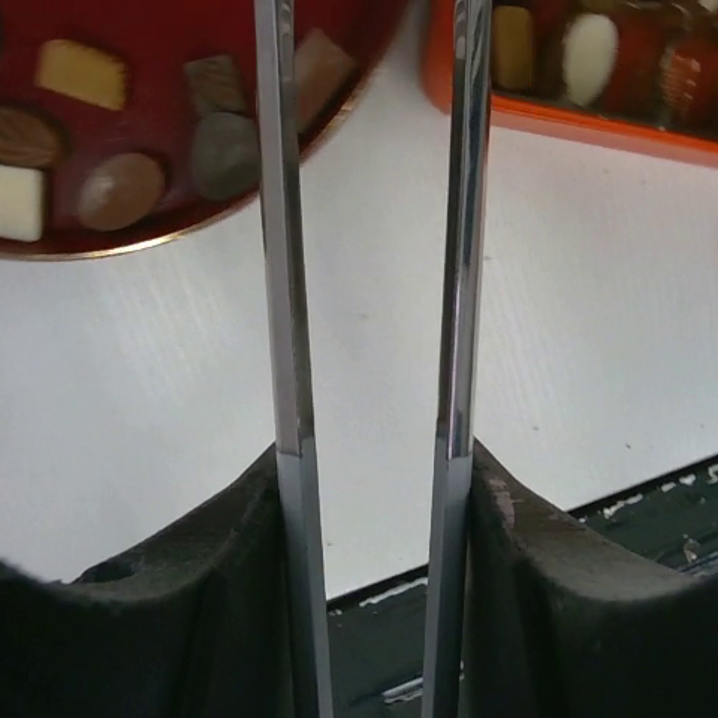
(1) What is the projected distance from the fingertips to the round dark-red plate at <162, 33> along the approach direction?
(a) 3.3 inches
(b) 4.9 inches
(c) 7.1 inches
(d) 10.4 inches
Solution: (c) 7.1 inches
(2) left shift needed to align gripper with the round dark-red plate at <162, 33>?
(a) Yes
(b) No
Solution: (a) Yes
